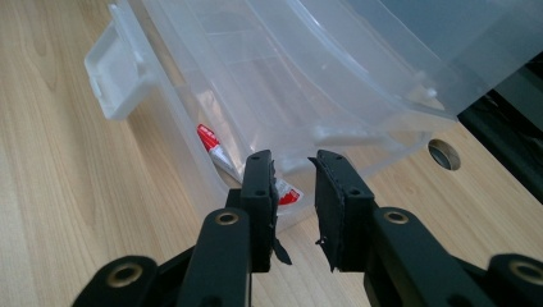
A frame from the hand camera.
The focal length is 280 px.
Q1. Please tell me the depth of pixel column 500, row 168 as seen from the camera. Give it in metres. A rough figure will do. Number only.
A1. 0.38

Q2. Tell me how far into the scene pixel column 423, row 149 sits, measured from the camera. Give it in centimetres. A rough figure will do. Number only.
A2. 36

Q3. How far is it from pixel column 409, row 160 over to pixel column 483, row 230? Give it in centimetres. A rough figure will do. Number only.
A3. 11

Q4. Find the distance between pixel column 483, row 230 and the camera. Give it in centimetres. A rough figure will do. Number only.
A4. 31

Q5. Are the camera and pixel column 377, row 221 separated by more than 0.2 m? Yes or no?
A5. No.

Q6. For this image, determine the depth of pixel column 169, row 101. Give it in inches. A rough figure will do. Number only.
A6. 7

